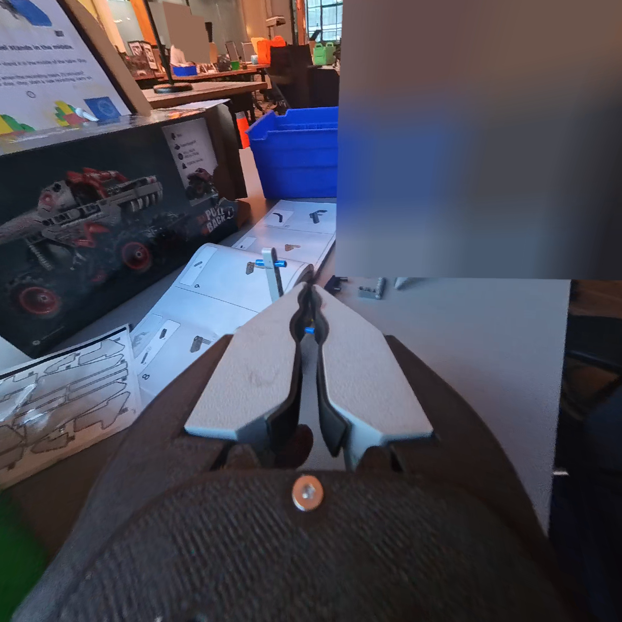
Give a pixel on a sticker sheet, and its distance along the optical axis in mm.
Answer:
(63, 397), 201 mm

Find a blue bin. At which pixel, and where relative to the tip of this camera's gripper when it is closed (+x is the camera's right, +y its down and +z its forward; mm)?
[296,154], offset (-23, -227, 251)

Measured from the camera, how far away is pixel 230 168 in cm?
42.0

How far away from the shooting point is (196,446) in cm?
6.1

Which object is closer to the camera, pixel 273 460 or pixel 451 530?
pixel 451 530

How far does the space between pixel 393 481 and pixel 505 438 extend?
0.163 metres

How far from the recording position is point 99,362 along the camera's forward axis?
22.5 centimetres

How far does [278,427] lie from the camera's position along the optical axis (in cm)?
7.1

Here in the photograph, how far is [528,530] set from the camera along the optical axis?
4.9 cm

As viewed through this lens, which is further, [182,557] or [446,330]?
[446,330]

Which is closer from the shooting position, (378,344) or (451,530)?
(451,530)

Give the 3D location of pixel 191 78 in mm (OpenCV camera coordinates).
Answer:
(-1522, -2968, 3337)

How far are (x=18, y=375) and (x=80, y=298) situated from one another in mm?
76

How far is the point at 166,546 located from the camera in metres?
0.043

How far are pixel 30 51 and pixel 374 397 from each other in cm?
49.7

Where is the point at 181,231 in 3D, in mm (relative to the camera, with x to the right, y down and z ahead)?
(-153, -94, 308)

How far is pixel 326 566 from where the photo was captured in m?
0.041

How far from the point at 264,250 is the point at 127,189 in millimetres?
171

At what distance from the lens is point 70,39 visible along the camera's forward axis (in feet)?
1.022

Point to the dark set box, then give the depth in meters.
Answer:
(101, 222), 0.237 meters
